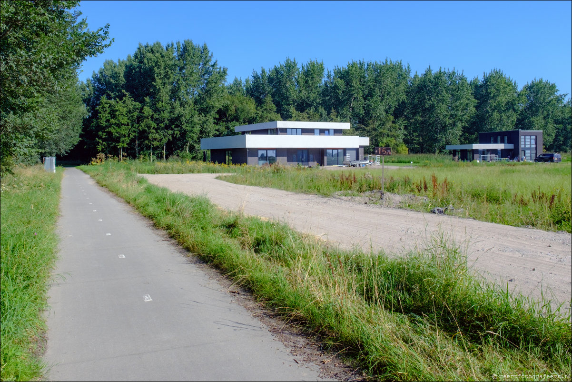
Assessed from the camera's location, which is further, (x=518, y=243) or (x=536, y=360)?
(x=518, y=243)

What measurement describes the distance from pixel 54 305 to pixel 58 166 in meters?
62.4

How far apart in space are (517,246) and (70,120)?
50194mm

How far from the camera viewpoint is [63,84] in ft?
49.4

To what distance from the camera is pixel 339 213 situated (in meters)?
13.7

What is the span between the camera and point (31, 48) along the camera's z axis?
13.1 meters

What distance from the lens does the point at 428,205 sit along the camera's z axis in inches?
581

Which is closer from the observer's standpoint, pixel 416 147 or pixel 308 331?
pixel 308 331

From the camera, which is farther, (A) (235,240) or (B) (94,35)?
(B) (94,35)

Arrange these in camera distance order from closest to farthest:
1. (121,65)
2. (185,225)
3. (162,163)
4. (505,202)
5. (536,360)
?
(536,360) < (185,225) < (505,202) < (162,163) < (121,65)

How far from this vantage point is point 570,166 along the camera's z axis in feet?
11.8

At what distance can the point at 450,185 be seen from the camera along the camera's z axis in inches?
655

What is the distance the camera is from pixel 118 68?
7250cm

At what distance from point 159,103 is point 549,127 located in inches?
2020

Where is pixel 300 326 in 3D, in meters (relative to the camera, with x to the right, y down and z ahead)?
(0.16, 1.48, 4.52)

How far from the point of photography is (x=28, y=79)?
11.9m

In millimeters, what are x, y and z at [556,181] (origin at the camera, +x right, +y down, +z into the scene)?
(5589, -192, 8578)

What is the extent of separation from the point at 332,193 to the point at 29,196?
12.9m

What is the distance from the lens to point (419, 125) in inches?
3046

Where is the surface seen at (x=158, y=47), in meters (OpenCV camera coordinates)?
(-19.79, -22.22, 64.19)

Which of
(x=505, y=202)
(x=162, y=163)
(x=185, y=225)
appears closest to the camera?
(x=185, y=225)

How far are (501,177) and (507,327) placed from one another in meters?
12.7

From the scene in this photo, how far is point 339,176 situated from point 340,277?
61.9 feet
